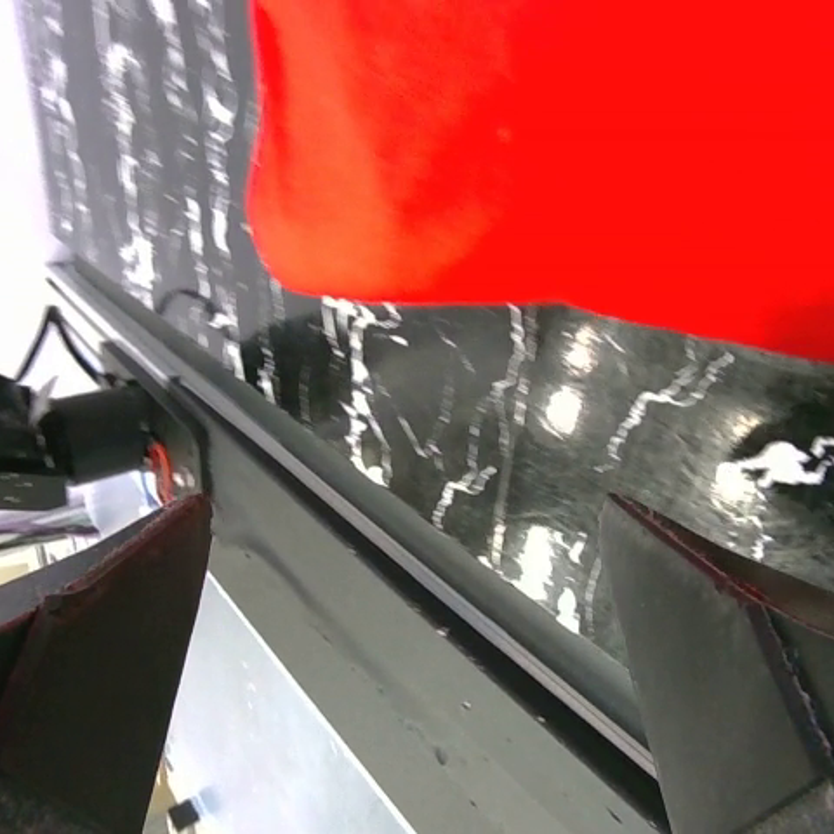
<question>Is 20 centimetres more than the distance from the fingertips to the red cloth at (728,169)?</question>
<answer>Yes.</answer>
